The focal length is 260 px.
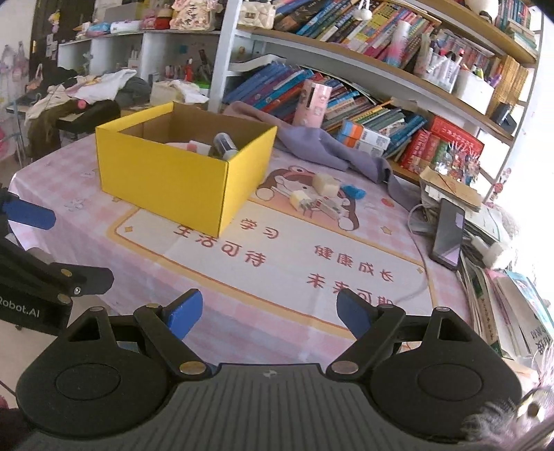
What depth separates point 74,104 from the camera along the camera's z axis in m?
0.638

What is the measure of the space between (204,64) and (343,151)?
0.683m

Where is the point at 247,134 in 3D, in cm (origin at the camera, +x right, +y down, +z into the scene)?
(-4.0, -18.4, 47.1)

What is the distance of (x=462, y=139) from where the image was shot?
0.624m

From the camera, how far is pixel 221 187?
307mm

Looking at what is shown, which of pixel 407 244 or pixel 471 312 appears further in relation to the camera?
pixel 407 244

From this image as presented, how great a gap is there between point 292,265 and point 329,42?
2.232 feet

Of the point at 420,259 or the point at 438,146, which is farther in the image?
the point at 438,146

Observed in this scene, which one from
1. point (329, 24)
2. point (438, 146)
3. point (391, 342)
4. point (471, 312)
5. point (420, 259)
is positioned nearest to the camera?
point (391, 342)

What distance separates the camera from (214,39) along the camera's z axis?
0.871 meters

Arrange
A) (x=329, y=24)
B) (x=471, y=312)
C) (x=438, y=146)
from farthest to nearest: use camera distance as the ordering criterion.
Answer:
(x=438, y=146) > (x=329, y=24) > (x=471, y=312)

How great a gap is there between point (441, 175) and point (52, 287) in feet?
2.590

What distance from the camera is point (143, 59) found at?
788mm

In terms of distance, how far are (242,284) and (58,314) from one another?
233 mm

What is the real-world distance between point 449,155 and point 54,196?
974 mm

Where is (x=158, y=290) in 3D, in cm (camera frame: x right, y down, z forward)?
(-13.6, 7.2, 29.2)

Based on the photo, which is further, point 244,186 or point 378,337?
point 244,186

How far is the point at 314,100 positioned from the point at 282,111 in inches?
6.02

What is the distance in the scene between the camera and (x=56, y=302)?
3.39 inches

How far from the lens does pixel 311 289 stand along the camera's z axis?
32.8 cm

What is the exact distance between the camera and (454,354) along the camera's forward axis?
0.051 m

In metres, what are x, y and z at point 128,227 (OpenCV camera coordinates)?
(-0.202, -0.006, 0.336)

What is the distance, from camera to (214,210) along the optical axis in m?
0.332
